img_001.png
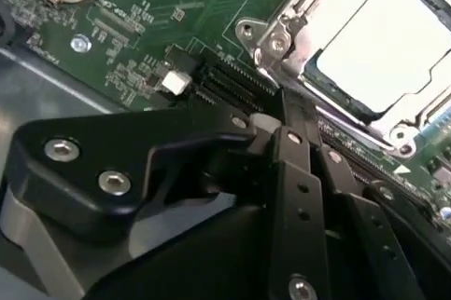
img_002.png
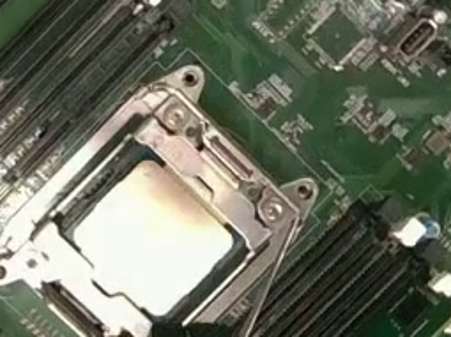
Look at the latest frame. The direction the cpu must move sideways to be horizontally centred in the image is right.
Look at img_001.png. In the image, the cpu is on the right.
